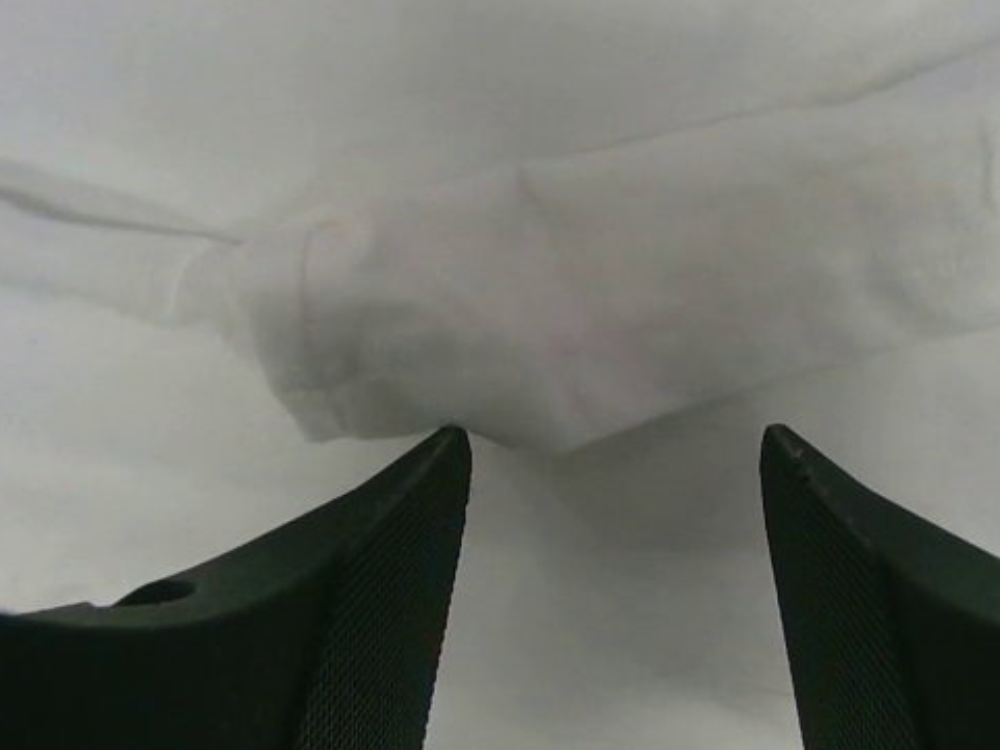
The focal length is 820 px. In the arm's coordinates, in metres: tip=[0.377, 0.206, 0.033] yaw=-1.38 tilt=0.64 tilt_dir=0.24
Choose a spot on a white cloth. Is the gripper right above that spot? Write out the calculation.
White cloth: at (551, 142)
Going straight down, the gripper lands at: (616, 411)
Gap right in the picture ~ -0.012 m
Gap up in the picture ~ 0.053 m
Picture right, in the arm's axes = (cos(yaw), sin(yaw)) = (cos(-1.38), sin(-1.38)) = (0.190, -0.982)
Picture up, in the arm's axes = (-sin(yaw), cos(yaw)) = (0.982, 0.190)
Move = gap right * picture right + gap up * picture up = -0.012 * (0.190, -0.982) + 0.053 * (0.982, 0.190) = (0.050, 0.022) m
Goal = tip + move = (0.377, 0.206) + (0.050, 0.022) = (0.427, 0.228) m
Distance to move = sqrt(0.050**2 + 0.022**2) = 0.055 m
Lined up (within 0.02 m)? 0.055 >= 0.02, so no
